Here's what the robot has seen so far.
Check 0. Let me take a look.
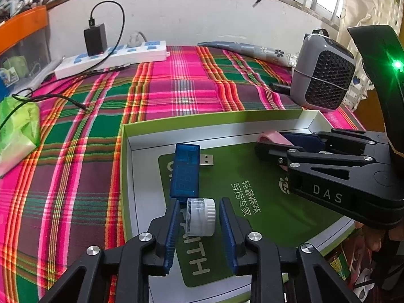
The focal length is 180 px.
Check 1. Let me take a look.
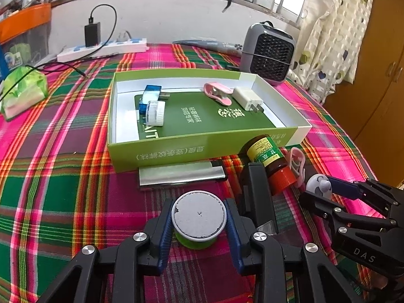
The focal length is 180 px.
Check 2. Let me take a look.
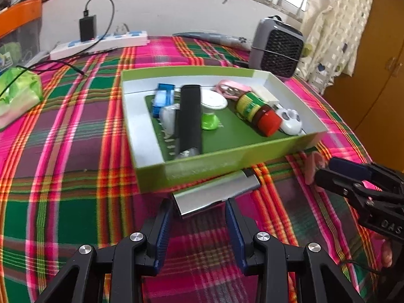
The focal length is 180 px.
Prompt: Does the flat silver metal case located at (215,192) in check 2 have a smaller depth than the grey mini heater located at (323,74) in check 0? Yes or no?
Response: Yes

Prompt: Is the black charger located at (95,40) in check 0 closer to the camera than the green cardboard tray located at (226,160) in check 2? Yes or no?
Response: No

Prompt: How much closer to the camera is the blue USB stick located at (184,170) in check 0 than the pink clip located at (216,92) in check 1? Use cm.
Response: 10.4 cm

